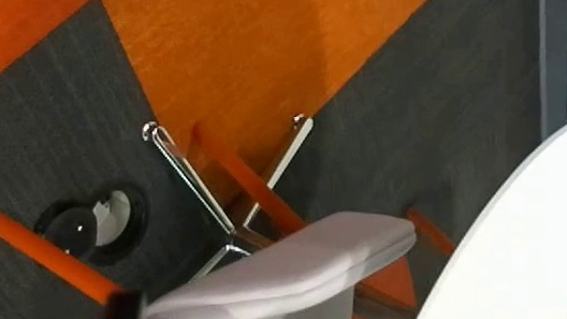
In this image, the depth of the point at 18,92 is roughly 1.3 m.
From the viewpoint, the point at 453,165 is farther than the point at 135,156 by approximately 0.9 m.
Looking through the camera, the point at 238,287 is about 1.0 m away.
